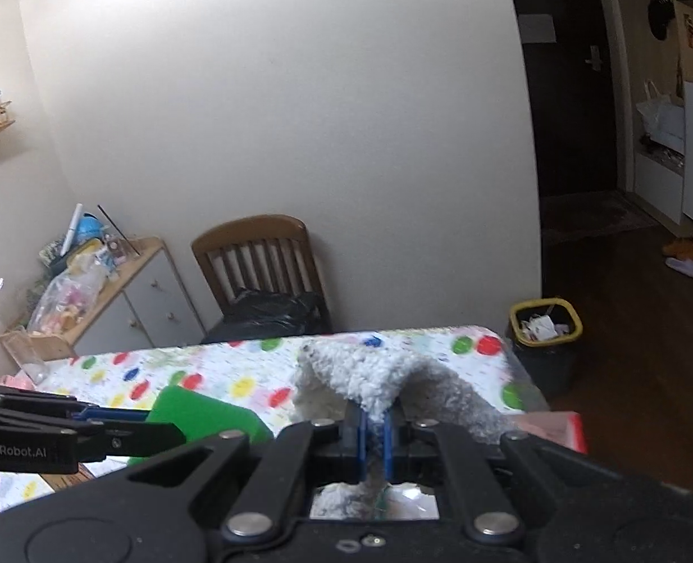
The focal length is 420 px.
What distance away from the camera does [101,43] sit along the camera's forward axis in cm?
108.7

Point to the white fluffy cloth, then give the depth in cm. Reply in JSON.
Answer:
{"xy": [379, 378], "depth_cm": 12.7}

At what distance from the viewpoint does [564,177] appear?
8.682 feet

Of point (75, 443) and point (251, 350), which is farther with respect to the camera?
point (251, 350)

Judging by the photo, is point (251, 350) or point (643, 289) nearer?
point (251, 350)

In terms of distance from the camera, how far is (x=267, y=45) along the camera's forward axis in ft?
3.568

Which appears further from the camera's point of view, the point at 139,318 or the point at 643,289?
the point at 643,289

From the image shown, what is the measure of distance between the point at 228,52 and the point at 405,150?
2.066ft

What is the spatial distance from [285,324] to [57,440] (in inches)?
44.71

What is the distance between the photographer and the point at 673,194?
1946 millimetres

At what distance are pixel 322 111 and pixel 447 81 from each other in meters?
0.377

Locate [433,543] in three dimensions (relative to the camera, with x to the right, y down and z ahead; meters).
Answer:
(0.012, 0.037, 0.050)

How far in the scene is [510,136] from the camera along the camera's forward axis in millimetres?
1143

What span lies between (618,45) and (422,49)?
2098 millimetres

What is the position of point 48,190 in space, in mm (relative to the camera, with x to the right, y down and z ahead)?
(-1120, -354, 1246)

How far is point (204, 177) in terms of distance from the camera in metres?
1.314

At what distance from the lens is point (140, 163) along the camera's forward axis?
1303 millimetres

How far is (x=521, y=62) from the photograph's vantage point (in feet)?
3.363
